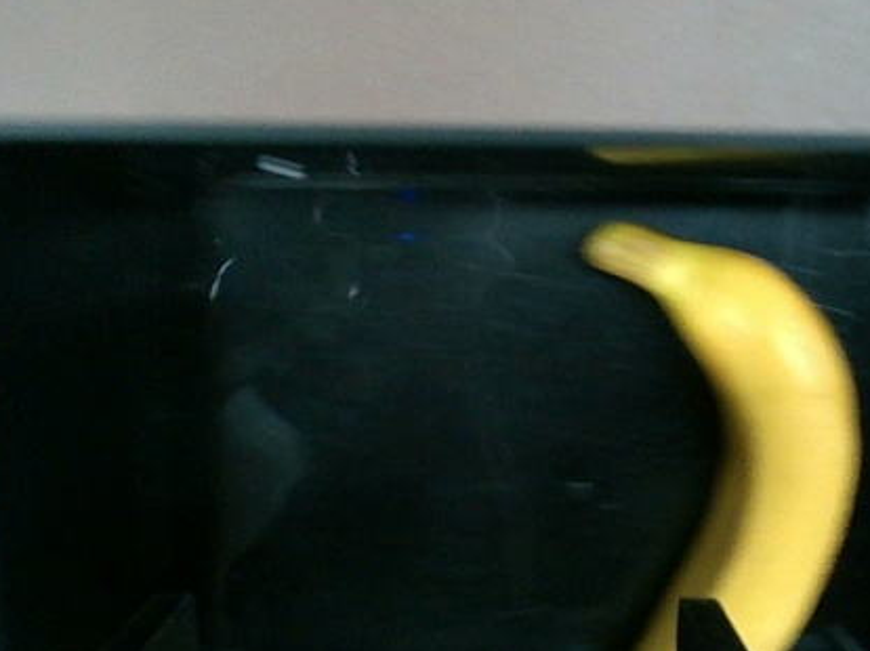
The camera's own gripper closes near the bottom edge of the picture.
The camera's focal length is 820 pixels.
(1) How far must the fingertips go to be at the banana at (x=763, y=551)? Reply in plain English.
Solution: 13.8 cm.
